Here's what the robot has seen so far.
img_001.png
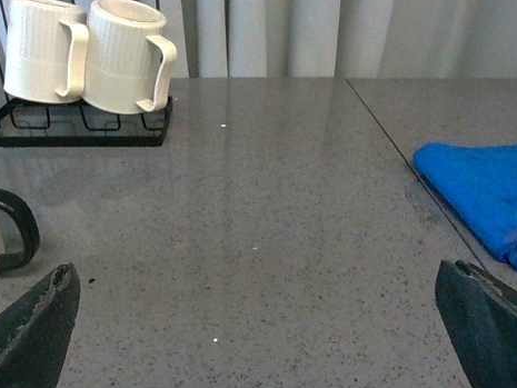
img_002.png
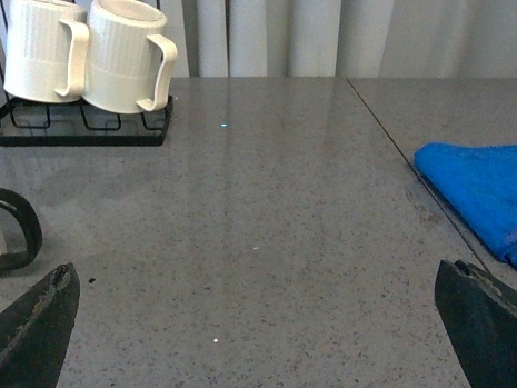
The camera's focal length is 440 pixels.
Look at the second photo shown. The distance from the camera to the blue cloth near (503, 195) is 0.373m.
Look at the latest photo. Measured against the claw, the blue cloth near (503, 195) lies right.
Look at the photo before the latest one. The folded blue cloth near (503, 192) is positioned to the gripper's right.
